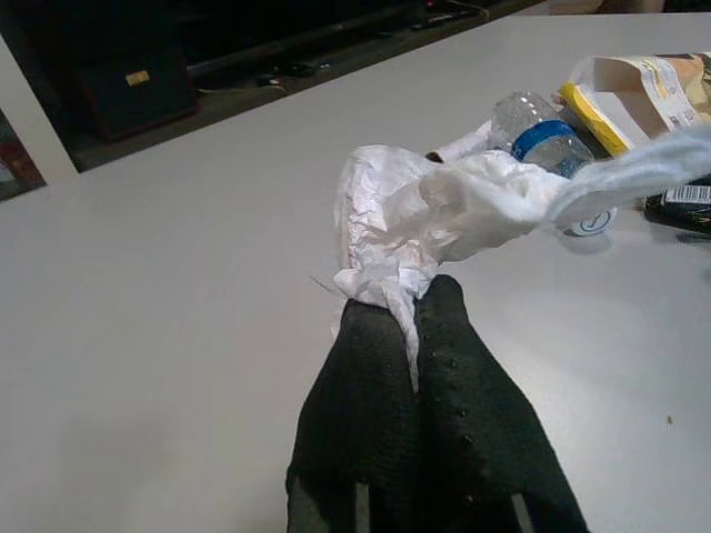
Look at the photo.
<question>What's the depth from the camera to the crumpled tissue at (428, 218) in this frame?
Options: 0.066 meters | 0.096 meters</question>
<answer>0.096 meters</answer>
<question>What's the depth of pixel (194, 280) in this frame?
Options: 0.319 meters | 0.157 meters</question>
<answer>0.319 meters</answer>
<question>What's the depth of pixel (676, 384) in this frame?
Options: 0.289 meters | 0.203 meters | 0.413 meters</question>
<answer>0.203 meters</answer>
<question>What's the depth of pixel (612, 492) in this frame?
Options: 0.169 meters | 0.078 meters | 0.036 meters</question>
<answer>0.169 meters</answer>
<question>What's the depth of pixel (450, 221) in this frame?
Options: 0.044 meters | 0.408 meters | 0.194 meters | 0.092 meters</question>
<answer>0.092 meters</answer>
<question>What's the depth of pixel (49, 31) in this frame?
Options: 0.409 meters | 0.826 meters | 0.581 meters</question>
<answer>0.826 meters</answer>
